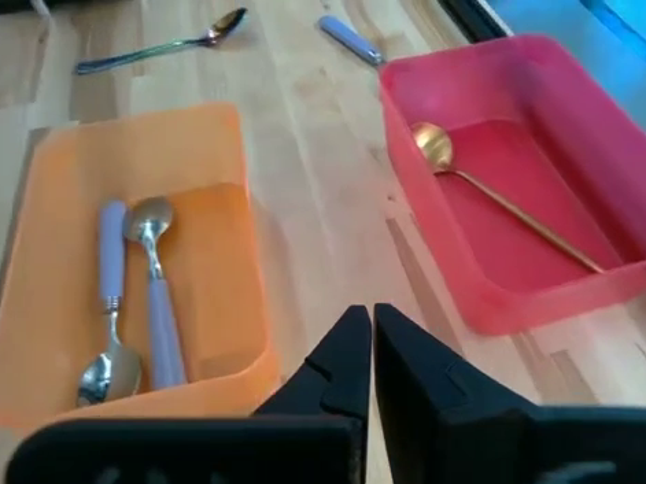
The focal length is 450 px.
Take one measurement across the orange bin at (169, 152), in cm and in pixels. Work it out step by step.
Physical span ≈ 14.1 cm
Edges: (1, 295), (257, 254)
Span in pixels = √((257 - 1)² + (295 - 254)²) = 259 px
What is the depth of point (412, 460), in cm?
7.1
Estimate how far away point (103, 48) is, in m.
0.451
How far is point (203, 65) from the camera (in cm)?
42.4
